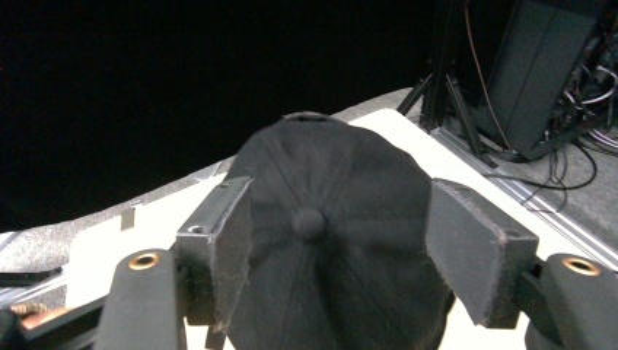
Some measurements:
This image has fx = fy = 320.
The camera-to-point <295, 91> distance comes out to 46.6 in.
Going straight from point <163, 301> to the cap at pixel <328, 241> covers 4.1 in.
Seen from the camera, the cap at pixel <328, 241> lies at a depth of 6.0 in.
